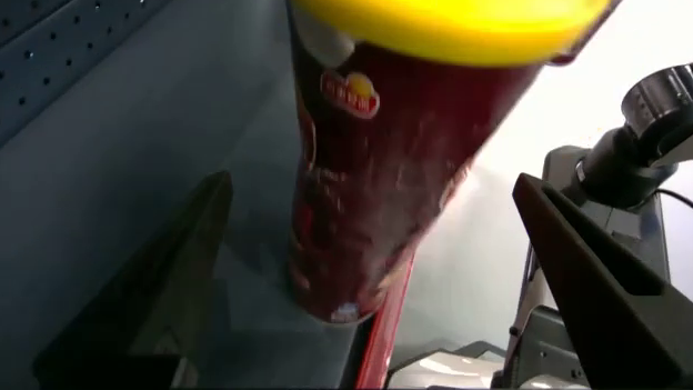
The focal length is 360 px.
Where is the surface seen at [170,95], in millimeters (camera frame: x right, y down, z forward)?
(-153, -87, 317)

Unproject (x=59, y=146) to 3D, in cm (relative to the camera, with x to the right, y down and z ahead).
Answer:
(-21.8, -3.7, 27.6)

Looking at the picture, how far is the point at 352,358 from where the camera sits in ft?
0.718

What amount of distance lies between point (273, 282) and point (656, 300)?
0.656 feet

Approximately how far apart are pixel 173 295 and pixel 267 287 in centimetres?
15.7

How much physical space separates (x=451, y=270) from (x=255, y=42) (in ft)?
3.651

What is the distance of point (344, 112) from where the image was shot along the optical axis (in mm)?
92

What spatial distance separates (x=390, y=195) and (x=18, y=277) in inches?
9.63

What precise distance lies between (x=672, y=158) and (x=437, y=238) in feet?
3.199

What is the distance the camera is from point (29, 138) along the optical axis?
27.8 centimetres

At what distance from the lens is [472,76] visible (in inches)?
3.03

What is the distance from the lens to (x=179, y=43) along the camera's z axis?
0.356m

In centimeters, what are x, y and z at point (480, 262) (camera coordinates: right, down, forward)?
(47.5, 24.2, 128.7)

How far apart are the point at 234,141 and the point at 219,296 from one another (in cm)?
12.7

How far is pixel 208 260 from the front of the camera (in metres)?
0.104

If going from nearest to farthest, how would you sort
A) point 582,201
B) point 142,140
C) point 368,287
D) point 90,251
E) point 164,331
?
1. point 164,331
2. point 368,287
3. point 90,251
4. point 142,140
5. point 582,201

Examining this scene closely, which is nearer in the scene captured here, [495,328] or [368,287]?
[368,287]

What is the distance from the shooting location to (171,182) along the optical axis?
26.9 centimetres

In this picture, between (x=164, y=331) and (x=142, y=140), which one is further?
(x=142, y=140)

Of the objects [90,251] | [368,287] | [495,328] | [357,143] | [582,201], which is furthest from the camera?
[495,328]

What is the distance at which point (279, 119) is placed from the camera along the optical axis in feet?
1.031

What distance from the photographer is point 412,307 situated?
121.3 centimetres

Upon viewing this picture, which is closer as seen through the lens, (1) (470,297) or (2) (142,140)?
(2) (142,140)
